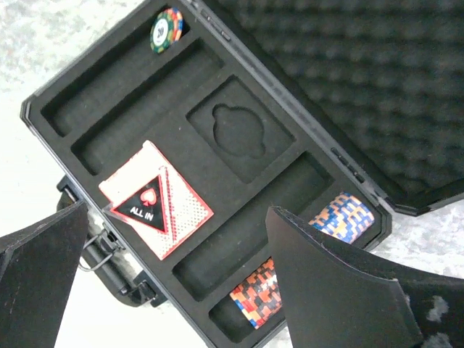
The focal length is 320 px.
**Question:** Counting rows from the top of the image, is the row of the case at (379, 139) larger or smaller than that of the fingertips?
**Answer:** Smaller

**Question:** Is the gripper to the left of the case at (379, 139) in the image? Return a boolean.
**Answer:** True

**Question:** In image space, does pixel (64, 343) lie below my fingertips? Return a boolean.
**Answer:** True

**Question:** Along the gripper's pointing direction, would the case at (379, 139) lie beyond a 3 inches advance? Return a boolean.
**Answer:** True

